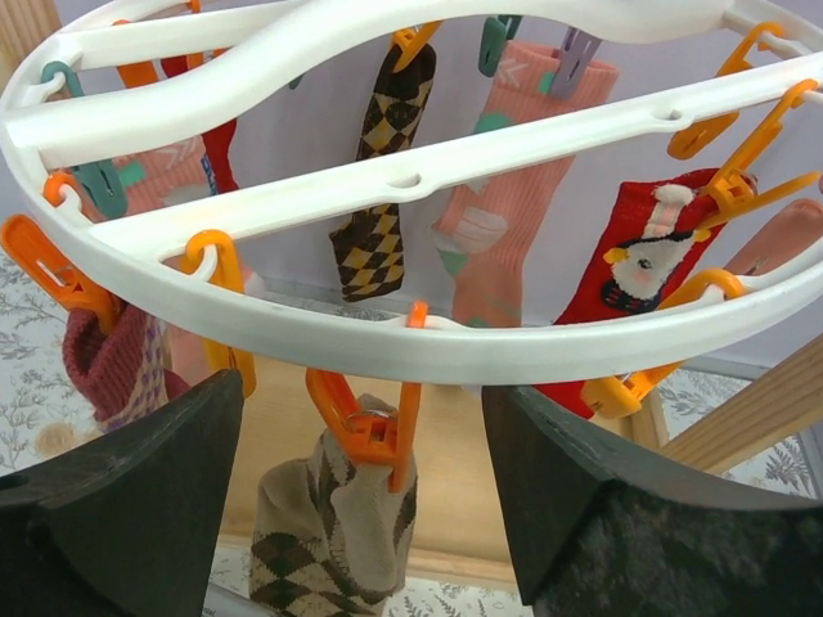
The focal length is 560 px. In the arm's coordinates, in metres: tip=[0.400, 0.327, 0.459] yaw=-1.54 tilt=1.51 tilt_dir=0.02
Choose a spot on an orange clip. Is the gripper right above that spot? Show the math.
Orange clip: at (379, 450)
Where the gripper would land: (361, 383)
Offset right in the picture ≈ 0.011 m
Offset up in the picture ≈ 0.001 m
Picture right, in the arm's axes = (cos(yaw), sin(yaw)) = (cos(-1.54), sin(-1.54)) = (0.031, -1.000)
Picture up, in the arm's axes = (-sin(yaw), cos(yaw)) = (1.000, 0.031)
Move = offset right × picture right + offset up × picture up = 0.011 × (0.031, -1.000) + 0.001 × (1.000, 0.031) = (0.001, -0.011) m
New position = tip + move = (0.400, 0.327) + (0.001, -0.011) = (0.401, 0.316) m
Length of the move = √(0.001² + (-0.011)²) = 0.011 m
Lined up (within 0.02 m)? 0.011 < 0.02, so yes
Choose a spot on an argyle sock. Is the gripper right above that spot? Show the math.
Argyle sock: at (368, 244)
Where the gripper would land: (361, 383)
Offset right in the picture ≈ 0.031 m
Offset up in the picture ≈ 0.294 m
Picture right, in the arm's axes = (cos(yaw), sin(yaw)) = (cos(-1.54), sin(-1.54)) = (0.031, -1.000)
Picture up, in the arm's axes = (-sin(yaw), cos(yaw)) = (1.000, 0.031)
Move = offset right × picture right + offset up × picture up = 0.031 × (0.031, -1.000) + 0.294 × (1.000, 0.031) = (0.295, -0.022) m
New position = tip + move = (0.400, 0.327) + (0.295, -0.022) = (0.695, 0.305) m
Length of the move = √(0.295² + (-0.022)²) = 0.296 m
Lined up (within 0.02 m)? 0.296 ≥ 0.02, so no
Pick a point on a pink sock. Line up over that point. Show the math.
Pink sock: at (485, 228)
Where the gripper would land: (361, 383)
Offset right in the picture ≈ 0.122 m
Offset up in the picture ≈ 0.261 m
Picture right, in the arm's axes = (cos(yaw), sin(yaw)) = (cos(-1.54), sin(-1.54)) = (0.031, -1.000)
Picture up, in the arm's axes = (-sin(yaw), cos(yaw)) = (1.000, 0.031)
Move = offset right × picture right + offset up × picture up = 0.122 × (0.031, -1.000) + 0.261 × (1.000, 0.031) = (0.265, -0.114) m
New position = tip + move = (0.400, 0.327) + (0.265, -0.114) = (0.665, 0.213) m
Length of the move = √(0.265² + (-0.114)²) = 0.288 m
Already lined up (within 0.02 m)? 0.288 ≥ 0.02, so no
